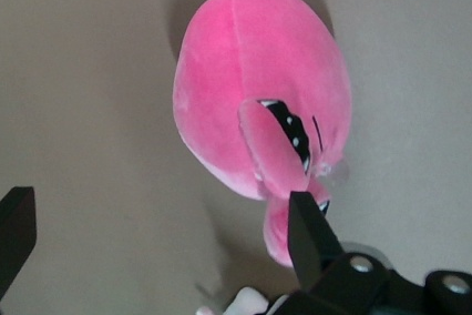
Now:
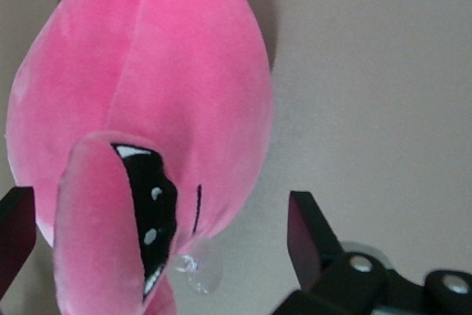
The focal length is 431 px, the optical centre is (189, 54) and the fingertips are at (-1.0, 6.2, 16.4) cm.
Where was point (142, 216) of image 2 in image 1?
[287, 131]
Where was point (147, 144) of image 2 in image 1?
[274, 97]
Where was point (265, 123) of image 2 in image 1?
[340, 68]
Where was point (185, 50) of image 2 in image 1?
[272, 41]
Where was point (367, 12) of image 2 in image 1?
out of view
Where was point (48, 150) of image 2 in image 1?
[217, 128]
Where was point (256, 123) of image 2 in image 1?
[333, 68]
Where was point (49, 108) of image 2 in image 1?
[208, 104]
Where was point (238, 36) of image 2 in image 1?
[301, 20]
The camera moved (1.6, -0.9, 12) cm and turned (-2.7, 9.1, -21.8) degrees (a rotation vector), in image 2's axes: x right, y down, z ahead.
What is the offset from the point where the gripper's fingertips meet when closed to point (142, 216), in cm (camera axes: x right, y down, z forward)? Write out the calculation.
In image 1: (287, 131)
Lens distortion: small
With the camera's turn undone = (287, 131) rotated by (2.7, -9.1, 21.8) degrees = (187, 127)
Shift in y = 127 - 216 = -89 px
Pixels from centre = 127 - 54 = 73 px
Depth = (focal length * move down - pixels from centre * move ahead) / shift = (431 * (-0.9) - 73 * 12) / (-89) = (-387.9 - 876) / (-89) = -1263.9 / (-89) = 14.2 cm
Right of the camera = (x - centre x) * depth / focal length = (142 - 189) * 14.2 / 431 = -1.5 cm
Down from the camera = (y - centre y) * depth / focal length = (216 - 54) * 14.2 / 431 = 5.3 cm
Offset = (right, down, depth) - fingertips = (-1.5, 5.3, 14.2) - (-1.0, 6.2, 16.4) = (-0.5, -0.9, -2.2) cm
Between the fingers? maybe
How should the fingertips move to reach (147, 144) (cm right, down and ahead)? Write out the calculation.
In image 1: (274, 97)
Lens distortion: small
With the camera's turn undone = (274, 97) rotated by (2.7, -9.1, 21.8) degrees = (188, 92)
Shift in y = 92 - 144 = -52 px
Pixels from centre = 92 - 54 = 38 px
Depth = (focal length * move down - pixels from centre * move ahead) / shift = (431 * (-0.9) - 38 * 12) / (-52) = (-387.9 - 456) / (-52) = -843.9 / (-52) = 16.2 cm
Right of the camera = (x - centre x) * depth / focal length = (147 - 189) * 16.2 / 431 = -1.6 cm
Down from the camera = (y - centre y) * depth / focal length = (144 - 54) * 16.2 / 431 = 3.4 cm
Offset = (right, down, depth) - fingertips = (-1.6, 3.4, 16.2) - (-1.0, 6.2, 16.4) = (-0.6, -2.8, -0.2) cm
Between the fingers? no
